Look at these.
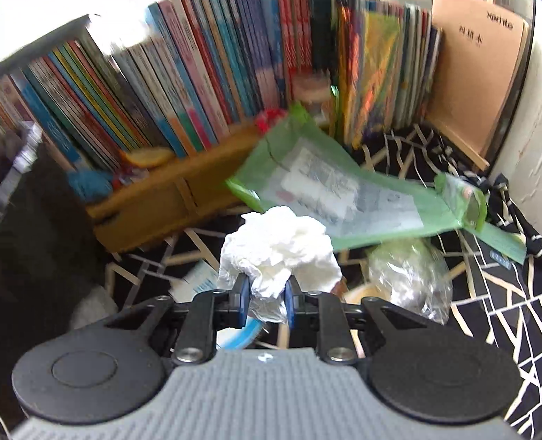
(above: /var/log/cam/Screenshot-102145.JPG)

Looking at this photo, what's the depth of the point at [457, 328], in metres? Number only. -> 0.218
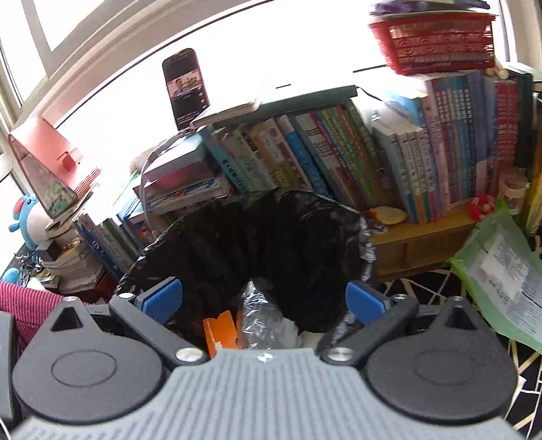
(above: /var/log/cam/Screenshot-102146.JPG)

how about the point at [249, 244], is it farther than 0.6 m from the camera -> Nope.
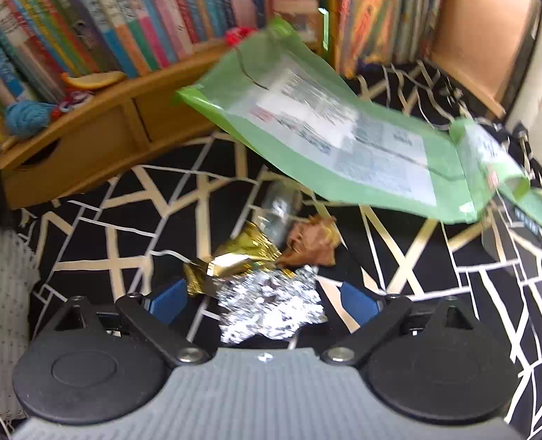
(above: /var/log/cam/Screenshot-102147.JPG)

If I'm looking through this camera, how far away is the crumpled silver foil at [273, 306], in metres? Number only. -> 0.161
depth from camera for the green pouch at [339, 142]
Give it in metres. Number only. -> 0.230
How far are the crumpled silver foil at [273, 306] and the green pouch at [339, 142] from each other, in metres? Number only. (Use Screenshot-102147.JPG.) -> 0.158
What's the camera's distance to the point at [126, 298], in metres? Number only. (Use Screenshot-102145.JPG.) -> 0.277
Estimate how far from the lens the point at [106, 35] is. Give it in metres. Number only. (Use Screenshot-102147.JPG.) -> 0.166
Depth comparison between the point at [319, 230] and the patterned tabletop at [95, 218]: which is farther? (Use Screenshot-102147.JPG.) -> patterned tabletop at [95, 218]
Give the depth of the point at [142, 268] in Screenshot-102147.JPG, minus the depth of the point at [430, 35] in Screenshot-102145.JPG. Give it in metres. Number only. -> -0.094
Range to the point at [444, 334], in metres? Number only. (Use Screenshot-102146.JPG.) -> 0.057
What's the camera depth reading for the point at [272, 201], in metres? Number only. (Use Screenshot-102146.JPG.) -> 0.322
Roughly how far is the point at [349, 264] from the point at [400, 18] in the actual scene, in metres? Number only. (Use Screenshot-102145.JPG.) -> 0.360
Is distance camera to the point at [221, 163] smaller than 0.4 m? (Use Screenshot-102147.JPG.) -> Yep.
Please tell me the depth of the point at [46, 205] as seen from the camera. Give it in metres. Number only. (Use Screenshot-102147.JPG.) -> 0.223
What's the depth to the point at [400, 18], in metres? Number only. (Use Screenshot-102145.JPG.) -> 0.255
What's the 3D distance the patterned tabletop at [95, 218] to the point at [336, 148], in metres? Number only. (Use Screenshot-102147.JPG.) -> 0.239
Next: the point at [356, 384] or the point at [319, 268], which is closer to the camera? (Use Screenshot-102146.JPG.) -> point at [356, 384]
